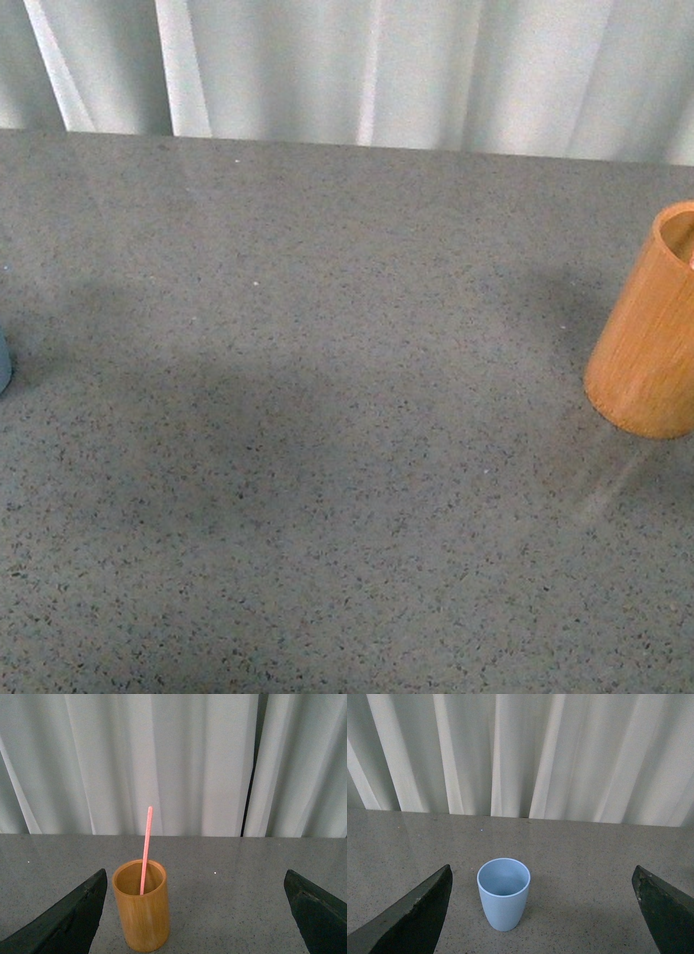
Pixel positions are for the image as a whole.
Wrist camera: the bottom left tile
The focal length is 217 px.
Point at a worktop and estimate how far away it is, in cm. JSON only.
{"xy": [233, 884], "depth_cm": 48.5}
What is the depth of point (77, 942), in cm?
7.7
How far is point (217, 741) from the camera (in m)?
0.519
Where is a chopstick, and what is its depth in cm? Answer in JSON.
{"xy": [145, 845], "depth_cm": 34.3}
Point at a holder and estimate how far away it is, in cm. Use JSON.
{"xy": [142, 910], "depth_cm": 29.8}
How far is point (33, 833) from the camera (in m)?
0.674
